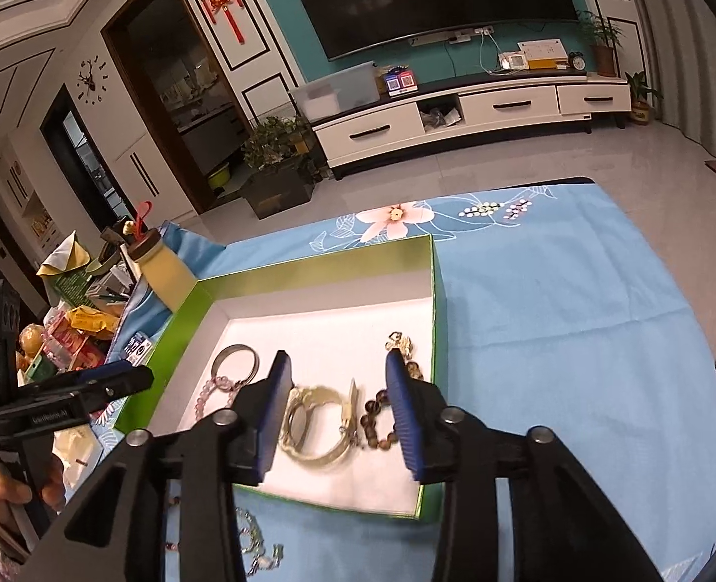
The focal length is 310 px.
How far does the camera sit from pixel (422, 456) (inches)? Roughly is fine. Depth: 3 inches.
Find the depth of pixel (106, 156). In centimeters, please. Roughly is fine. That's 205 centimeters.
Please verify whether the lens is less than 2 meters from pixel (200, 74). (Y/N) N
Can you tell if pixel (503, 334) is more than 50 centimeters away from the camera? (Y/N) N
